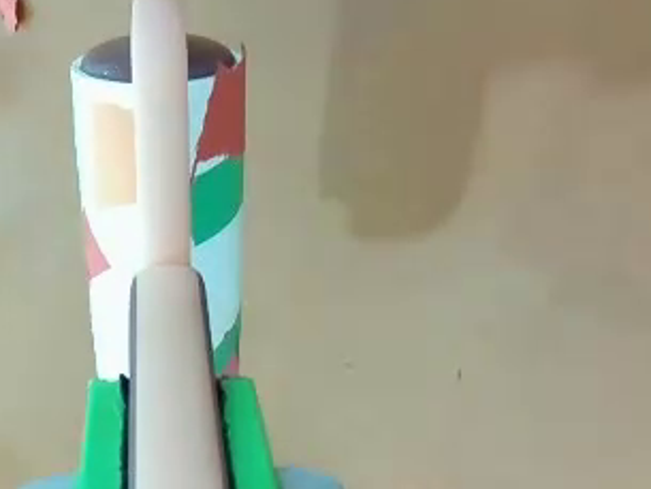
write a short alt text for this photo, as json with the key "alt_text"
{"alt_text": "a gripper over a cylinder with a colourful patterned side and a dark end, on a tan surface"}
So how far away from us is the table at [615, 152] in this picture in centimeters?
24.2 cm
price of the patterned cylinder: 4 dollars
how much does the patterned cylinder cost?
it costs 4 dollars.
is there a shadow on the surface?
yes, there's a darker shadowy patch on the surface.
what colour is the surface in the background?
tan or light brown
